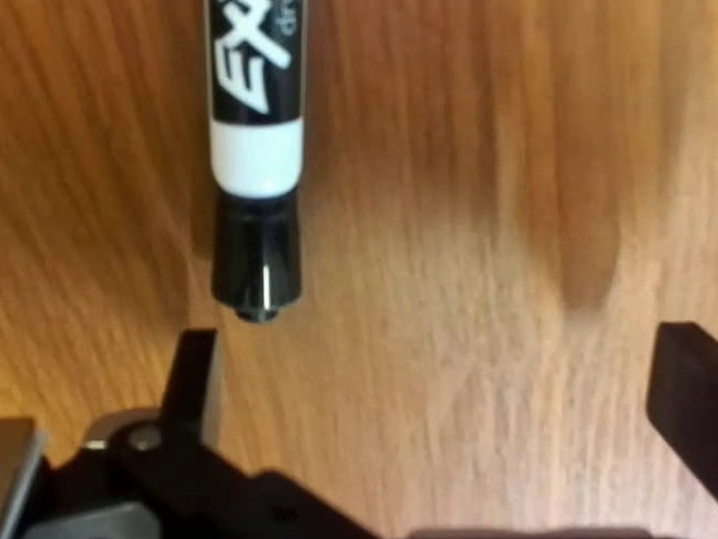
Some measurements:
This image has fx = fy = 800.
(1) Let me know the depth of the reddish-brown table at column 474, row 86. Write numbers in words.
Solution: Sixteen centimetres
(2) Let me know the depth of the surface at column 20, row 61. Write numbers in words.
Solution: Fifteen centimetres
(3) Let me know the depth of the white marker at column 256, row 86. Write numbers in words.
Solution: Fourteen centimetres
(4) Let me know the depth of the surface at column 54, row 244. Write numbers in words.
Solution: Sixteen centimetres
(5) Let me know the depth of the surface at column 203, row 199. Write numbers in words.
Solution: Sixteen centimetres
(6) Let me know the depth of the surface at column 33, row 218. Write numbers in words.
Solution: Sixteen centimetres
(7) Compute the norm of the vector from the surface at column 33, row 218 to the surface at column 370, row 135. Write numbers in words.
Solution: Seven centimetres
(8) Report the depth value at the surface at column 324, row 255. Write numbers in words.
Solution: Seventeen centimetres
